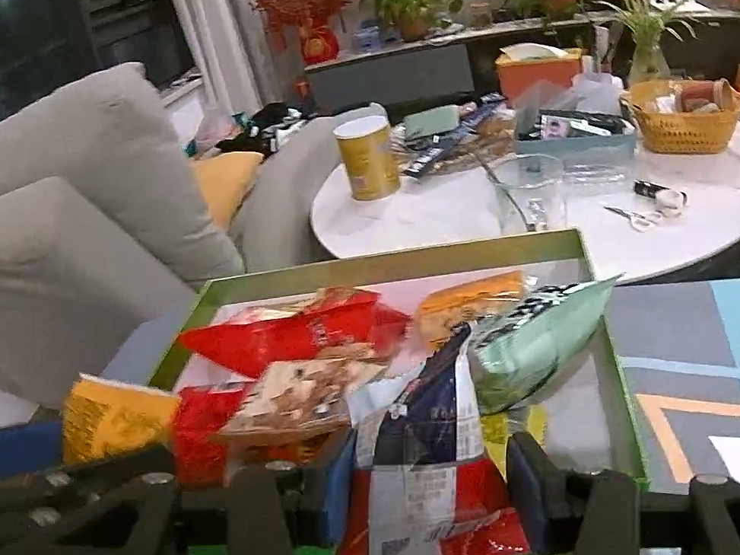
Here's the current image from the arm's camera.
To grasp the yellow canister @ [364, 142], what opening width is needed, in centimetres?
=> roughly 7.5 centimetres
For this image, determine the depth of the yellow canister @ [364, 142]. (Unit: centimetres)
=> Close to 82.2 centimetres.
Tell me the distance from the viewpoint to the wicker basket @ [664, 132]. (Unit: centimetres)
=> Approximately 76.9 centimetres.
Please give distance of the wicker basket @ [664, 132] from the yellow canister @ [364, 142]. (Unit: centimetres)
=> approx 45.2 centimetres
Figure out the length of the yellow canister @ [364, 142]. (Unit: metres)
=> I make the yellow canister @ [364, 142] about 0.128 metres.
